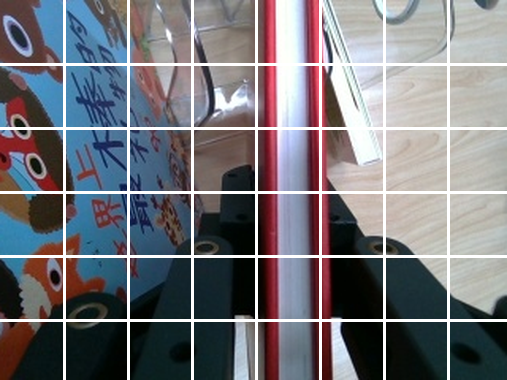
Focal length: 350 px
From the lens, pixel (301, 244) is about 7.2 centimetres away.
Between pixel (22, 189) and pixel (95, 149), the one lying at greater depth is pixel (95, 149).
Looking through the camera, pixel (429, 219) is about 39.2 centimetres away.
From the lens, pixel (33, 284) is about 7.5 centimetres away.
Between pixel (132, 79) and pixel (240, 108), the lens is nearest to pixel (132, 79).
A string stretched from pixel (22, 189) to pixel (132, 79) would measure 14.0 centimetres.
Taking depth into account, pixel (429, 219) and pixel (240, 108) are 24.6 centimetres apart.
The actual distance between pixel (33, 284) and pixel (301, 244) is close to 6.1 centimetres.
